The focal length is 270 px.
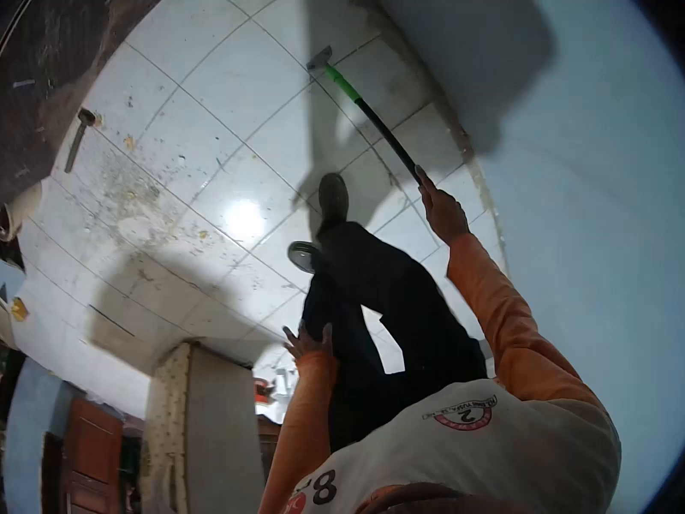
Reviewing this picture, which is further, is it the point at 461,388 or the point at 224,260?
the point at 224,260

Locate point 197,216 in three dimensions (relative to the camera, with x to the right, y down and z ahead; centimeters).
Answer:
(-51.7, -15.0, 83.7)

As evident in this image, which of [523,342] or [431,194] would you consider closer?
[523,342]

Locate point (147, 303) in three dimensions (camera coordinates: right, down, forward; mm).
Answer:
(-904, 212, 969)

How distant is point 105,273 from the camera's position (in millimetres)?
820

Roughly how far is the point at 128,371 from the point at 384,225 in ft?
6.005

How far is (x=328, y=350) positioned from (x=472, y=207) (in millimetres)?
922

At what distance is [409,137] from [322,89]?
355mm

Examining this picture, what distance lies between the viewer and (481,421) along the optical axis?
0.193 m

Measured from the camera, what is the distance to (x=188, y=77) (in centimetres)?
55.8

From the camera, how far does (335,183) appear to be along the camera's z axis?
0.879 metres

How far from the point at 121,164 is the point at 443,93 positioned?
3.797 feet

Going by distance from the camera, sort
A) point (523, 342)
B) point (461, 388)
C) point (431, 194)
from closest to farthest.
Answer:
point (461, 388), point (523, 342), point (431, 194)

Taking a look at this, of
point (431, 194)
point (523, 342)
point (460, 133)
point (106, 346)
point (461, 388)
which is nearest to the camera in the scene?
point (461, 388)

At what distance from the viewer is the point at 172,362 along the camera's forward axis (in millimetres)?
1080

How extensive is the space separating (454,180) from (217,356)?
4.725ft

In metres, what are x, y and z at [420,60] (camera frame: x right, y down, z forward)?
(0.281, -0.677, 0.698)

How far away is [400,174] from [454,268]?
55.3 centimetres

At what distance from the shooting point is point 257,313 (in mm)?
1187

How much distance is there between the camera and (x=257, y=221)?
2.997 feet

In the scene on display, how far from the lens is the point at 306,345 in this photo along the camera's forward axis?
0.593 meters

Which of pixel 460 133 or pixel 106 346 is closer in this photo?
pixel 460 133

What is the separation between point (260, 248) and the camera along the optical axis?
989 millimetres
